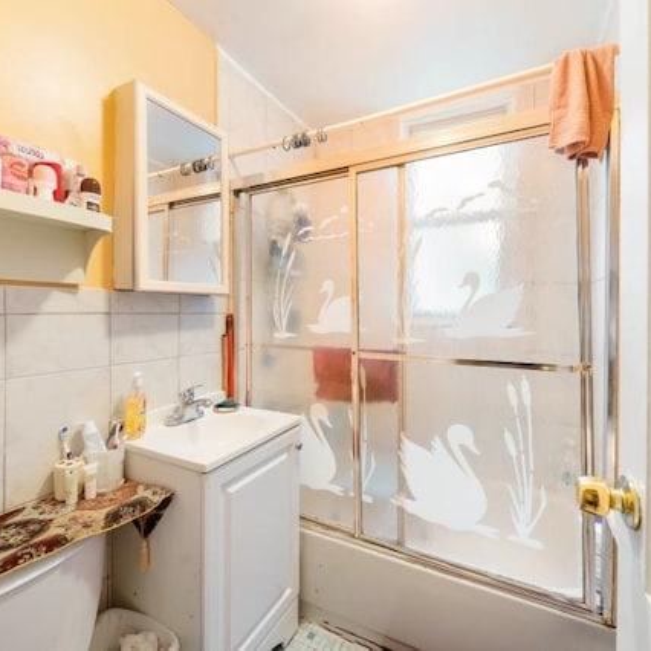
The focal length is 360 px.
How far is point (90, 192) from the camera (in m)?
1.006
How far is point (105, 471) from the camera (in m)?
1.090
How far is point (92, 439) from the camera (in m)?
1.089
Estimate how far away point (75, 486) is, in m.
1.019
